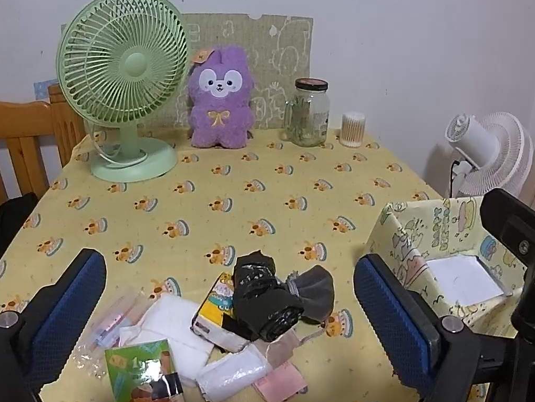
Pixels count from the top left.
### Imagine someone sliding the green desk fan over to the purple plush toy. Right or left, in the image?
right

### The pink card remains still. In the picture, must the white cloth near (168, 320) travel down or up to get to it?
down

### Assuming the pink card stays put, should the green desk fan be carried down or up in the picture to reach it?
down

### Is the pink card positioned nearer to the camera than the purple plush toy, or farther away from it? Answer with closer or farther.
closer

